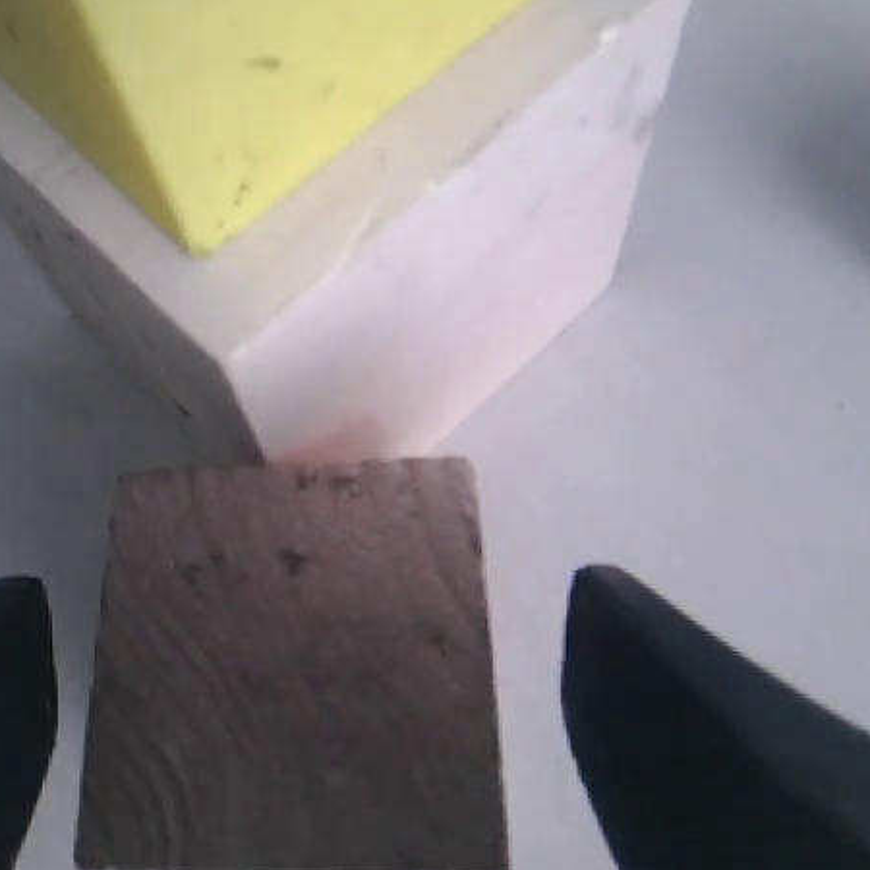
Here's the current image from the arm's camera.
Estimate the left/right move needed to align the gripper with the medium wood cube at pixel column 294, row 667.
-> left 0.2 centimetres
